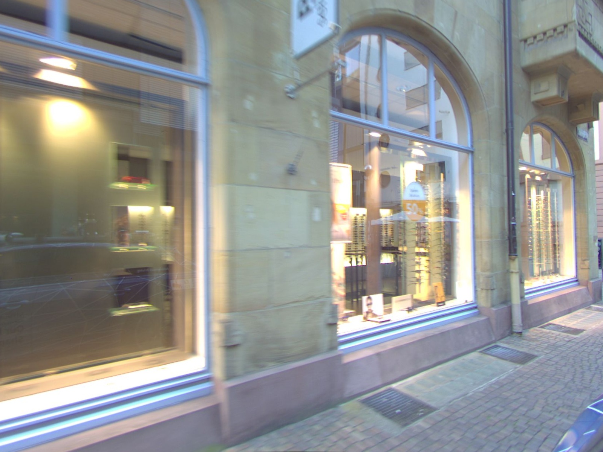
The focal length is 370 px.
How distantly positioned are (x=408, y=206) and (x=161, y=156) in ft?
8.97

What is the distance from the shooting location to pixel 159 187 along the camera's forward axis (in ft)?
9.16

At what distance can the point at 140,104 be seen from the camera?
2743mm

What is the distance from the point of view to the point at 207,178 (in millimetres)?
2764

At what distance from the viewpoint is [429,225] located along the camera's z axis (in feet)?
17.7

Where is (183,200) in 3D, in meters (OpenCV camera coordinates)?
(-0.92, -0.19, 2.91)

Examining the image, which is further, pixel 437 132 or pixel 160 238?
pixel 437 132

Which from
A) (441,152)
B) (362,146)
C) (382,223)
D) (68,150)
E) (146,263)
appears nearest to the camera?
(68,150)

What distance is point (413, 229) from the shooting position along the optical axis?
4.92 m

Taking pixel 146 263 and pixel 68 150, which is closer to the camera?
pixel 68 150

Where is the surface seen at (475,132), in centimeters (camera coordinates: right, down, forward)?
(242, -126, 520)

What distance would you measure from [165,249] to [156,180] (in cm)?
51

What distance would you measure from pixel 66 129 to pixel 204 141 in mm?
896

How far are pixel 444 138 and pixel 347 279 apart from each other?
22.0ft

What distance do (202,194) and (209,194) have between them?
52mm

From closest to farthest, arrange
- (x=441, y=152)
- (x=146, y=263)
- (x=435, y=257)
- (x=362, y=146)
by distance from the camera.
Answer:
(x=146, y=263) → (x=441, y=152) → (x=435, y=257) → (x=362, y=146)

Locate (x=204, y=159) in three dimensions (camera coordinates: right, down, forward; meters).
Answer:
(-0.72, -0.47, 2.76)

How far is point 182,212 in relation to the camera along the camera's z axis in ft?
9.44

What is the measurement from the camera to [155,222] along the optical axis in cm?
258

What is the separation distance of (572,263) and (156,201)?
854 centimetres

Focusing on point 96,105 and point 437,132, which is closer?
point 96,105

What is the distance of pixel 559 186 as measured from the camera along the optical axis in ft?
25.8

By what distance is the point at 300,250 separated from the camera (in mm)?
3012
